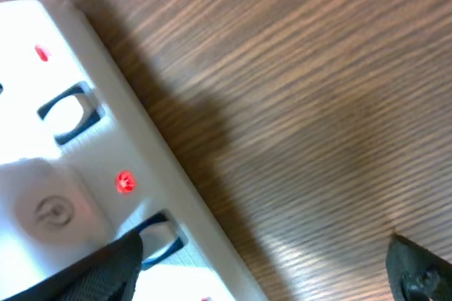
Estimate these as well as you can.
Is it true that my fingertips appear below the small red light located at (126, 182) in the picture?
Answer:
yes
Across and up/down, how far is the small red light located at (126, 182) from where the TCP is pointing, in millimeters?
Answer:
49 millimetres left / 19 millimetres up
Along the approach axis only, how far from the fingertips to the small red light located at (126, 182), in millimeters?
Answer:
11 millimetres
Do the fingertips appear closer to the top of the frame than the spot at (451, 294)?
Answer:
yes
